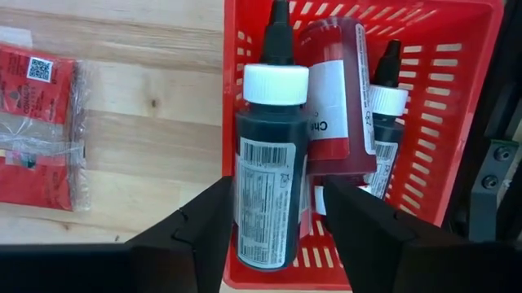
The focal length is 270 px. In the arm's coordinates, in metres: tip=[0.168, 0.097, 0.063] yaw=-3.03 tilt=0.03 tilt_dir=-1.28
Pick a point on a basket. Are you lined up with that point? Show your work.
Basket: at (444, 28)
Going straight down, the gripper lands at: (285, 182)
Error right in the picture: about 0.079 m
Error up in the picture: about 0.066 m
Picture right, in the arm's axes = (cos(yaw), sin(yaw)) = (cos(-3.03), sin(-3.03)) = (-0.994, -0.111)
Picture up, in the arm's axes = (-sin(yaw), cos(yaw)) = (0.111, -0.994)
Move = error right * picture right + error up * picture up = 0.079 * (-0.994, -0.111) + 0.066 * (0.111, -0.994) = (-0.071, -0.074) m
New position = tip + move = (0.168, 0.097) + (-0.071, -0.074) = (0.097, 0.023) m
Distance to move = sqrt((-0.071)^2 + (-0.074)^2) = 0.103 m
Lined up (within 0.02 m)? 0.103 >= 0.02, so no
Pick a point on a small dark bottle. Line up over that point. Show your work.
Small dark bottle: at (272, 123)
Going straight down, the gripper lands at: (285, 182)
Error right in the picture: about -0.006 m
Error up in the picture: about 0.027 m
Picture right, in the arm's axes = (cos(yaw), sin(yaw)) = (cos(-3.03), sin(-3.03)) = (-0.994, -0.111)
Picture up, in the arm's axes = (-sin(yaw), cos(yaw)) = (0.111, -0.994)
Move = error right * picture right + error up * picture up = -0.006 * (-0.994, -0.111) + 0.027 * (0.111, -0.994) = (0.009, -0.026) m
New position = tip + move = (0.168, 0.097) + (0.009, -0.026) = (0.177, 0.071) m
Distance to move = sqrt(0.009^2 + (-0.026)^2) = 0.028 m
Lined up already (within 0.02 m)? 0.028 >= 0.02, so no
